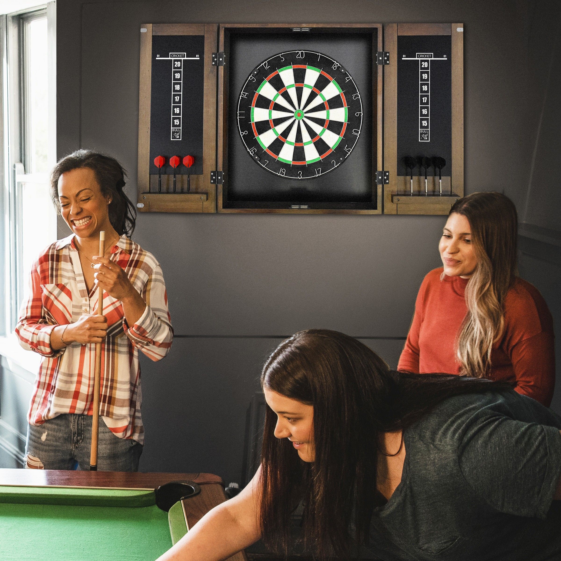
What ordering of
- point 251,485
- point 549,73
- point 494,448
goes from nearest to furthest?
point 494,448, point 251,485, point 549,73

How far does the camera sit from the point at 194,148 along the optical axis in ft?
9.39

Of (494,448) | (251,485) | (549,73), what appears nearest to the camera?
(494,448)

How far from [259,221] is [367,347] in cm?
171

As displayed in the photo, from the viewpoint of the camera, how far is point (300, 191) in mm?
2902

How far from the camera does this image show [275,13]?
9.36ft

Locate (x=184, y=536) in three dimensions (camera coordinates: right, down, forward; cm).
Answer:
(-22, 58, 136)

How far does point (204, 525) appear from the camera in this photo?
1.32 m

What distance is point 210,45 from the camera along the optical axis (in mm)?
2832

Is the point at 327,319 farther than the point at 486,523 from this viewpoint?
Yes

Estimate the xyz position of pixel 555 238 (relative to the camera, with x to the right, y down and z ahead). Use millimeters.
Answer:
(1153, -178, 2506)

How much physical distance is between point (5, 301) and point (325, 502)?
9.56 feet

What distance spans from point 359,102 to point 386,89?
0.14m

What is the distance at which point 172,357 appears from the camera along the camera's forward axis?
9.72 ft

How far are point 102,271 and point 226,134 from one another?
1206 mm

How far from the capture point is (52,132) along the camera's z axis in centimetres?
300

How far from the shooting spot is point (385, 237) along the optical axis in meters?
2.92

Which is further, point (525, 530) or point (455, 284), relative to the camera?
point (455, 284)

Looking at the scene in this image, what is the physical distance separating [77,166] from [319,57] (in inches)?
53.2

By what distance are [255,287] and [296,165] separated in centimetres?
63

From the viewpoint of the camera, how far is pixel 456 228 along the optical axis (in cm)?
201

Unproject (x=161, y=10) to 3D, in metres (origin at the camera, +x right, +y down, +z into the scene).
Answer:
(-0.57, -1.30, 2.87)
